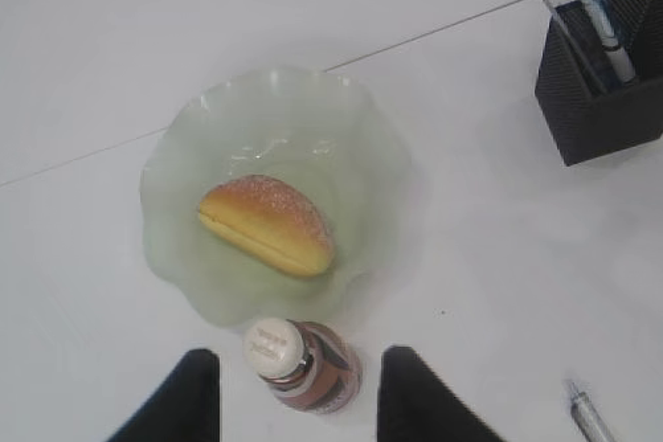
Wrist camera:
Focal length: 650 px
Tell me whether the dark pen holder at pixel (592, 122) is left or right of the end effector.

From what I can see, right.

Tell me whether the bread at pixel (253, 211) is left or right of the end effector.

From what I can see, left.

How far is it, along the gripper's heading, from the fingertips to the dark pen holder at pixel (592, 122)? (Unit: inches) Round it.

About 13 in.

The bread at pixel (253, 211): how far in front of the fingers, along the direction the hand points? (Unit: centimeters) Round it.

36 cm ahead.

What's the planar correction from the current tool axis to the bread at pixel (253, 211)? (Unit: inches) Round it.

It's 1 in left and 4 in down in the gripper's frame.

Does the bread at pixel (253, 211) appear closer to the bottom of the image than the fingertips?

No.

